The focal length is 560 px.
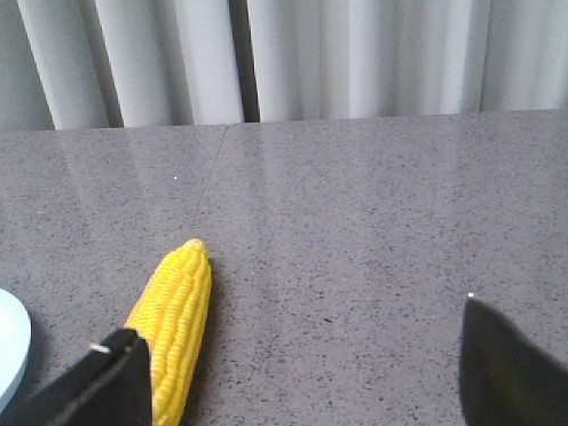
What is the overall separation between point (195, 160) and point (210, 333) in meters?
0.277

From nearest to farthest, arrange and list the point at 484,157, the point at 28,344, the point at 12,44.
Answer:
1. the point at 28,344
2. the point at 484,157
3. the point at 12,44

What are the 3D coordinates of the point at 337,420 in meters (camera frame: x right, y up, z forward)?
(0.031, -0.121, 0.330)

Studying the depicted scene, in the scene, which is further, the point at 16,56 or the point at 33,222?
the point at 16,56

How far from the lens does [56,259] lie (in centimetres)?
48.9

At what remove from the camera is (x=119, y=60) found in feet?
2.235

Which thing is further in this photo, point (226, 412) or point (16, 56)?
point (16, 56)

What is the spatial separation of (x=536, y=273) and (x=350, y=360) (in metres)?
0.168

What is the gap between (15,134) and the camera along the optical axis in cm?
72.9

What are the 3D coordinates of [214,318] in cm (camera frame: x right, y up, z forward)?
(-5.0, -7.7, 41.1)

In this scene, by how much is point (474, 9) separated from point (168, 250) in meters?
0.429

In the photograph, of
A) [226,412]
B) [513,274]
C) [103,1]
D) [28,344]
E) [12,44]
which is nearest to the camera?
[226,412]

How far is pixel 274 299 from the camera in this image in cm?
42.4

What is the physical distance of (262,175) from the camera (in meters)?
0.592

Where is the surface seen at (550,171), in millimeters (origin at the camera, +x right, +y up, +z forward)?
(264, 41, 556)

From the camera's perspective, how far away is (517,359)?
0.093m

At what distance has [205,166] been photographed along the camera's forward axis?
619 mm

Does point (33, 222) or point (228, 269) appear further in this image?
point (33, 222)

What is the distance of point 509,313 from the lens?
393 mm

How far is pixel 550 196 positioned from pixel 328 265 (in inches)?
8.91

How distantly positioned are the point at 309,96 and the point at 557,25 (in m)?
0.295

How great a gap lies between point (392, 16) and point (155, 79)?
0.296m

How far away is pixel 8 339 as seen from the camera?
1.296 ft
